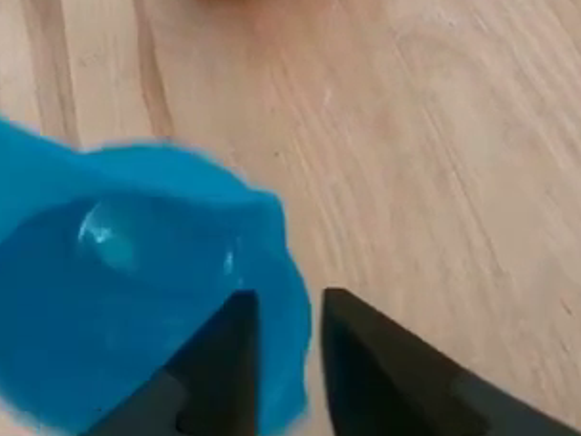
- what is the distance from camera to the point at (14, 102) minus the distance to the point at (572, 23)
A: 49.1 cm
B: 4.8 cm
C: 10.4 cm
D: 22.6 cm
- C: 10.4 cm
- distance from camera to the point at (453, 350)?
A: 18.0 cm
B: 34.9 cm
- A: 18.0 cm
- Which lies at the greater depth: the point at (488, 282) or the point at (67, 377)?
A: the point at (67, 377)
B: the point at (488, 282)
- B: the point at (488, 282)
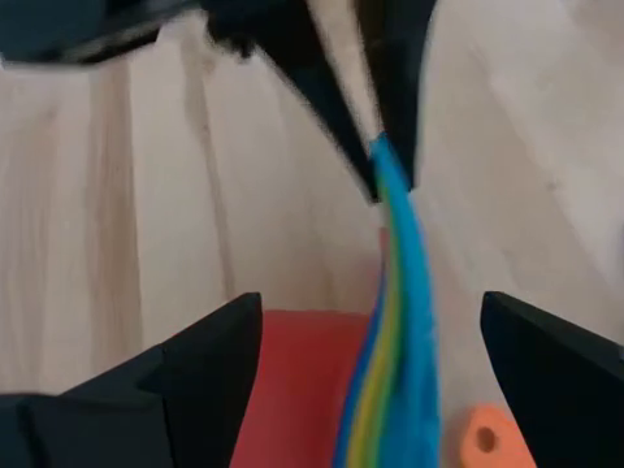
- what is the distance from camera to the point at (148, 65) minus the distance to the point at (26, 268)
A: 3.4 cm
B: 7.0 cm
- B: 7.0 cm
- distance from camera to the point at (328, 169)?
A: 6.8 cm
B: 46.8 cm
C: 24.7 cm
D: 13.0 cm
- C: 24.7 cm
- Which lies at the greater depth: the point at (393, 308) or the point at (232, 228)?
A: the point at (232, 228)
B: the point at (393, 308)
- A: the point at (232, 228)
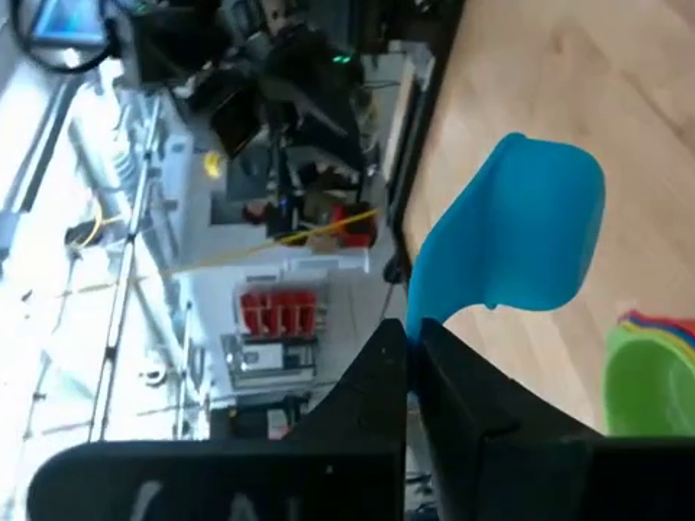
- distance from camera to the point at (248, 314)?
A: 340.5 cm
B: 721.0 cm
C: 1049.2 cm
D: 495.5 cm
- D: 495.5 cm
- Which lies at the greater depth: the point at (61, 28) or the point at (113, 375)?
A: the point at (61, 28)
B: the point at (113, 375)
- B: the point at (113, 375)
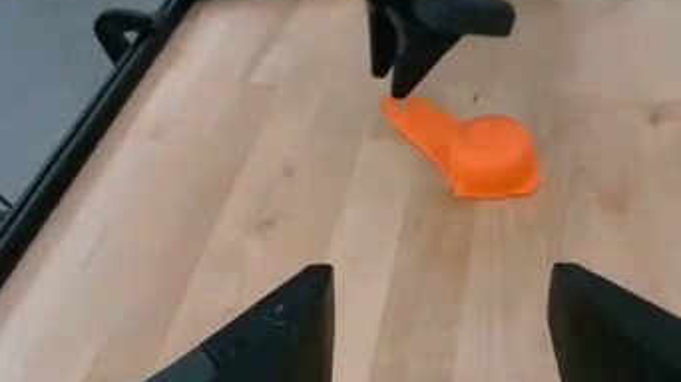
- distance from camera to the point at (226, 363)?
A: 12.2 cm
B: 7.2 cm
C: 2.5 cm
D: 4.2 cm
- B: 7.2 cm
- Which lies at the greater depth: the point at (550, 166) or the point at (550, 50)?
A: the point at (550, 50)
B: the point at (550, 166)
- A: the point at (550, 50)
